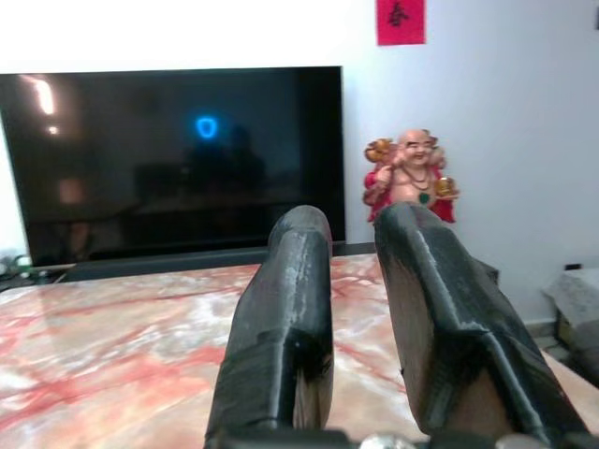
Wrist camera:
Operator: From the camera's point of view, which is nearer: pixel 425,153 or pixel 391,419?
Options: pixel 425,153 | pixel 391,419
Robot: pixel 391,419
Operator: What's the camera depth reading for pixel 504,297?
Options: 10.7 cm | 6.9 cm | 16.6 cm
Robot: 6.9 cm
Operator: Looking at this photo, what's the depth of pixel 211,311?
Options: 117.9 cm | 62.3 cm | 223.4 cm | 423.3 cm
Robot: 62.3 cm
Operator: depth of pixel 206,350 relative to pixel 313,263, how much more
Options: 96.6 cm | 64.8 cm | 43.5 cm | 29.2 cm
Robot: 43.5 cm
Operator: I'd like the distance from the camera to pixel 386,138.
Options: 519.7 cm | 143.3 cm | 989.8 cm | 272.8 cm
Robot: 143.3 cm
